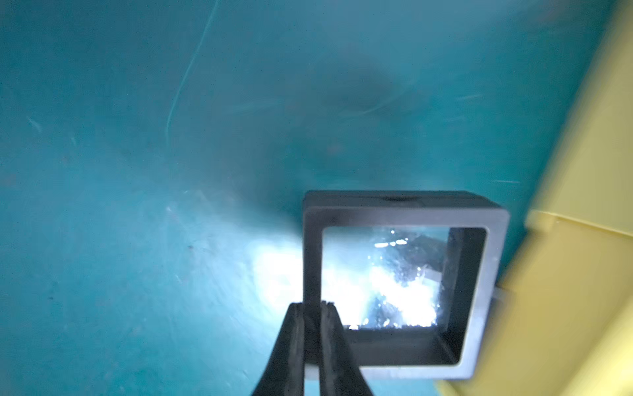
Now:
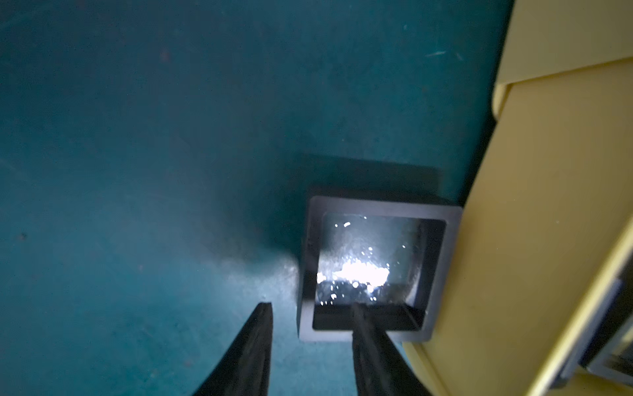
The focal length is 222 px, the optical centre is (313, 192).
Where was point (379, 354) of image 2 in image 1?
on the gripper
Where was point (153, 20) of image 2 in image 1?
[332, 126]
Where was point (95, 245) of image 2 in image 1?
[240, 263]
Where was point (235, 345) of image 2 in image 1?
on the gripper
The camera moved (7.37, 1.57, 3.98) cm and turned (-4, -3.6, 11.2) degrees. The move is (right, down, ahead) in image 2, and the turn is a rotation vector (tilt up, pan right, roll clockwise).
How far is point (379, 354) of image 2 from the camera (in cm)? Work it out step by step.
In image 1: it moves with the camera, so can't triangulate
Estimated depth ≈ 6.6 cm
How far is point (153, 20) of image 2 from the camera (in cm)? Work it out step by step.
In image 1: (332, 126)
Lens distortion: small, but non-square pixels can throw off triangulation
Estimated depth ≈ 8.6 cm
